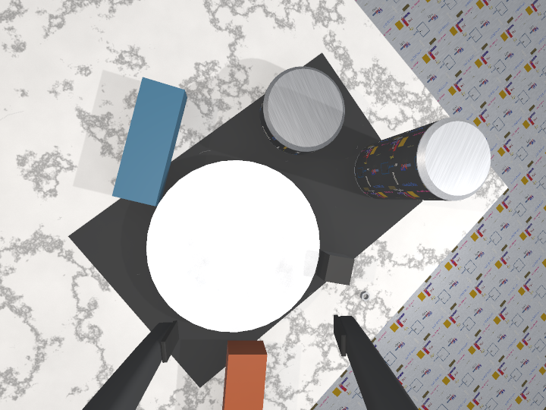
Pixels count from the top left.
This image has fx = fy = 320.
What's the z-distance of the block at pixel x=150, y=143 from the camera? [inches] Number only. 11.8
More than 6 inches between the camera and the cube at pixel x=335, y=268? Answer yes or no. Yes.
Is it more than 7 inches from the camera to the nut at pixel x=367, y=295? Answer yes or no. Yes.
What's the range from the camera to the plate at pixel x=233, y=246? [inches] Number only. 13.2
